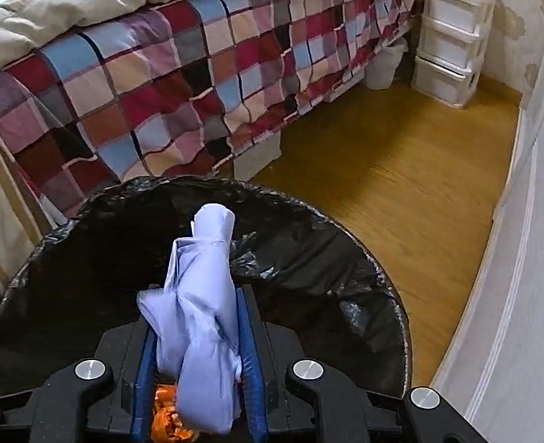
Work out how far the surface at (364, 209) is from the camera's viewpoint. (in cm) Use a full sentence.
The surface at (364, 209) appears at a camera distance of 107.7 centimetres.
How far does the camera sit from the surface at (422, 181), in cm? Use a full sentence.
From the lens, the surface at (422, 181) is about 117.0 centimetres away.
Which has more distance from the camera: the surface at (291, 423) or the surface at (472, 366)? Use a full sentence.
Given the surface at (472, 366) and the surface at (291, 423), the farther one from the lens is the surface at (472, 366).
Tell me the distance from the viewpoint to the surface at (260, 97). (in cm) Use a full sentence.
Relative to the camera, the surface at (260, 97) sits at a depth of 77.5 centimetres.
